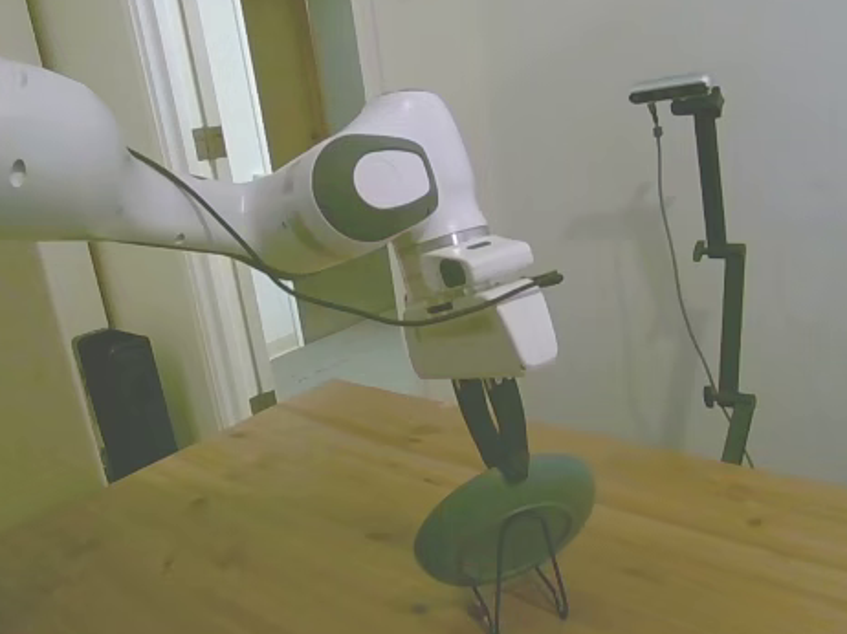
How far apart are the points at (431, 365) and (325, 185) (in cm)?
22.9
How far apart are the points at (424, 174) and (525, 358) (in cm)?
16.5
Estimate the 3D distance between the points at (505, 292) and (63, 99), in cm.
32.5
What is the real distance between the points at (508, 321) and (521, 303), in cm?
2.0
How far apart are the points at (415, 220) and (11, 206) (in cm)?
27.8
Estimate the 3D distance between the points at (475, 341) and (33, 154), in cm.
34.9
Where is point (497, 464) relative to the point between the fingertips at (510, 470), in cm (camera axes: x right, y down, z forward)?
-1.0, -0.2, 1.4
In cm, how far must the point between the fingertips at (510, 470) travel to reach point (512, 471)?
2.6
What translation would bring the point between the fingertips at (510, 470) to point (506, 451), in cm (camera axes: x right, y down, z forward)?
-0.6, -2.2, -2.7
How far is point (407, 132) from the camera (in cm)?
59.1
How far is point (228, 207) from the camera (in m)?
0.603
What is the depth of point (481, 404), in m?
0.666
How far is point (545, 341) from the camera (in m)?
0.564
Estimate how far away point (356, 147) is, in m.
0.541
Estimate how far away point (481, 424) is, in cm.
66.3
